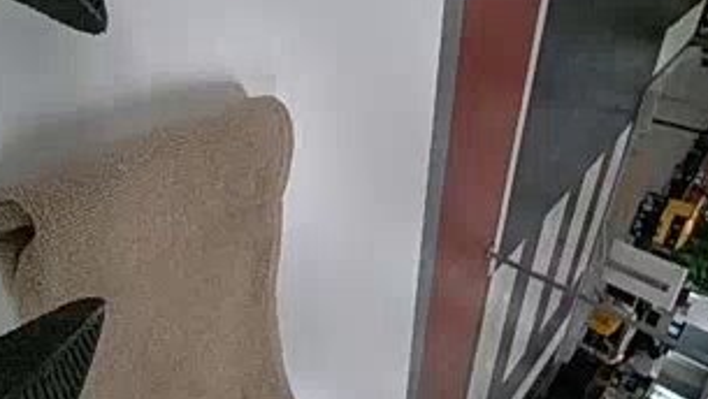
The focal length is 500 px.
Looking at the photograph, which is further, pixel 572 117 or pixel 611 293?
pixel 611 293

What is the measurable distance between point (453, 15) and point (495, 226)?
178.8cm

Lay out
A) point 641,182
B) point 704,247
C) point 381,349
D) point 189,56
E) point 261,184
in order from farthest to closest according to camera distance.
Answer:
point 704,247
point 641,182
point 381,349
point 261,184
point 189,56

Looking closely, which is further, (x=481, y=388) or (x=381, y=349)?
(x=481, y=388)

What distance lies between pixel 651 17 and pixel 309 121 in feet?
17.84

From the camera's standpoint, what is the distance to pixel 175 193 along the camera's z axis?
0.945ft

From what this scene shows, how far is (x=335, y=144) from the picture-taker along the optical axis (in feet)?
1.32

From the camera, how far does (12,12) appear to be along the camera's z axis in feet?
0.63

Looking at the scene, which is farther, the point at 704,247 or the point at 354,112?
the point at 704,247

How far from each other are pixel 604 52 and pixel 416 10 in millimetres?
4159

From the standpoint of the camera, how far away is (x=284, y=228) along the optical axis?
392mm

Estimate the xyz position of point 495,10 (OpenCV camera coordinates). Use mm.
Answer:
(658, -887, 2355)

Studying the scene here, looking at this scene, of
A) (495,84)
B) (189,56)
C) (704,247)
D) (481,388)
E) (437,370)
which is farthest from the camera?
(704,247)

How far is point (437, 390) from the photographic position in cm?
386.6

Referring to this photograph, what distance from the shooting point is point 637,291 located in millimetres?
6898

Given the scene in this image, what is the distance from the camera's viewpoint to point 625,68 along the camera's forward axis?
4685 millimetres

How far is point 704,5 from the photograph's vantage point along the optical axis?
6683 millimetres

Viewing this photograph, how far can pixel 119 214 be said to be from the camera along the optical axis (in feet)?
0.86

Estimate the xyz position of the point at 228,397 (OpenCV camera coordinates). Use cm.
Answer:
(-10.0, 15.7, 40.0)

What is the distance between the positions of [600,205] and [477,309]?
2875mm

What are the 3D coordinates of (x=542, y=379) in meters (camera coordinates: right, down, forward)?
(2.574, 2.475, 7.361)

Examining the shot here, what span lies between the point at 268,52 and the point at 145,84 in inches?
3.39

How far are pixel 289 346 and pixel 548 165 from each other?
150.12 inches
